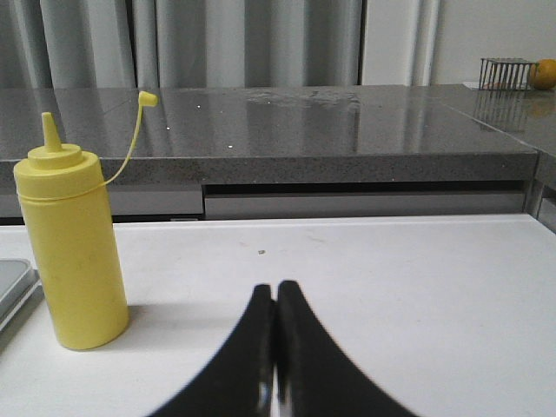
In this picture, how far from the camera is the spot at pixel (324, 35) (m)?
Answer:
1.143 m
In this picture, how far from the camera is the spot at pixel (456, 302) (m)?
Answer:
0.429 m
In this picture, how far from the camera is the spot at pixel (45, 72) (m)?
Answer:
1.137 m
In this picture, how far from the camera is the spot at pixel (162, 387) (m)?
Answer:
0.336 m
